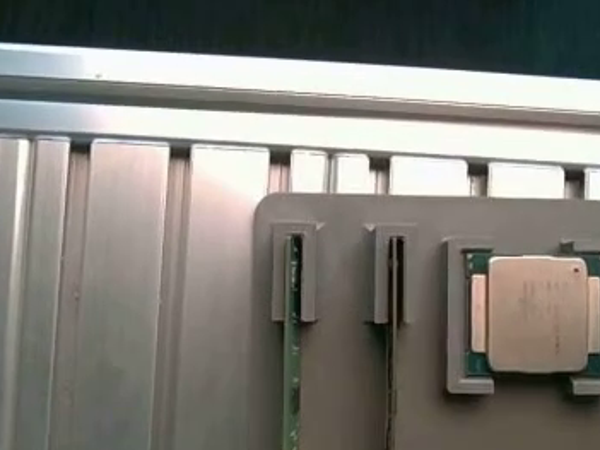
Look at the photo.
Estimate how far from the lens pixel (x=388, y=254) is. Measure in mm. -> 239 mm.
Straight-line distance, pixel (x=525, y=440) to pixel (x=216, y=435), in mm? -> 120 mm.
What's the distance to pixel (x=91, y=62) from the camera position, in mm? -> 280 mm.
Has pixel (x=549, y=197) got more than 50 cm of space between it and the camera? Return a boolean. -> False
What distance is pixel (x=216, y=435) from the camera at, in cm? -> 25.9 cm.
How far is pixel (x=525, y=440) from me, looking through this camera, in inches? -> 9.8 in.
